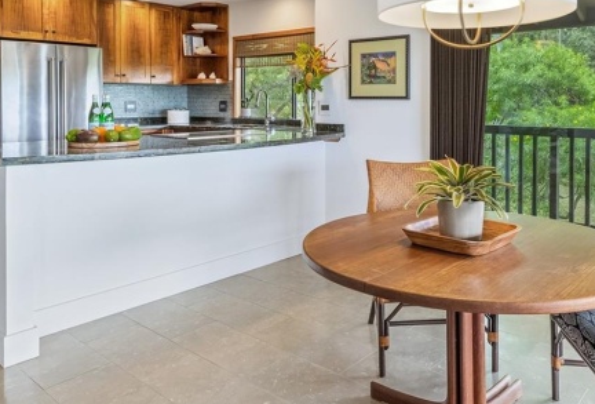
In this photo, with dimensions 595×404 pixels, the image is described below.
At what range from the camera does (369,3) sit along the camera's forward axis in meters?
4.33

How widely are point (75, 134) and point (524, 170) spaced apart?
2.97 meters

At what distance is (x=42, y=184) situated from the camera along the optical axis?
112 inches

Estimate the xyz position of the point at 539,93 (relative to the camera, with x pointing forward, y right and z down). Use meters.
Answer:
(3.53, 1.64, -0.74)

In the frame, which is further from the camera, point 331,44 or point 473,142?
point 331,44

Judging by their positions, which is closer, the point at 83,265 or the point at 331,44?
the point at 83,265

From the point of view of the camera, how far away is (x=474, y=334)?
188 centimetres

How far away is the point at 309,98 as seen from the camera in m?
4.88

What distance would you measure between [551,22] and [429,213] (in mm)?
1794

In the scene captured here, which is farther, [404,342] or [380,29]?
[380,29]

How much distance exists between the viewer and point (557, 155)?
11.5 feet

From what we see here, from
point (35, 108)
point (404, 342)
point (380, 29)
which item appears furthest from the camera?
point (35, 108)

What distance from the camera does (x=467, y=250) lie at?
1.74 meters

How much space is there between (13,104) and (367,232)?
425 centimetres

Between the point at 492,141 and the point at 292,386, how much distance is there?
237cm

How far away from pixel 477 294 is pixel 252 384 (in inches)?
52.7

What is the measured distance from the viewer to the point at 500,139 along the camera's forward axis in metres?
3.77

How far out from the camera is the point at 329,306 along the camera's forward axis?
334cm

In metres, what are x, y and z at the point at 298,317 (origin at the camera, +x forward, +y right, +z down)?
(3.18, 0.01, 0.67)

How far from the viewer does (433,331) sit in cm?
294

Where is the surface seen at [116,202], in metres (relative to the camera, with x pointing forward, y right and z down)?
(3.26, -1.06, 0.00)

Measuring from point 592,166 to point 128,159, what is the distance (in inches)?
114

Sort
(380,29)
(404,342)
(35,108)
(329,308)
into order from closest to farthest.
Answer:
(404,342), (329,308), (380,29), (35,108)
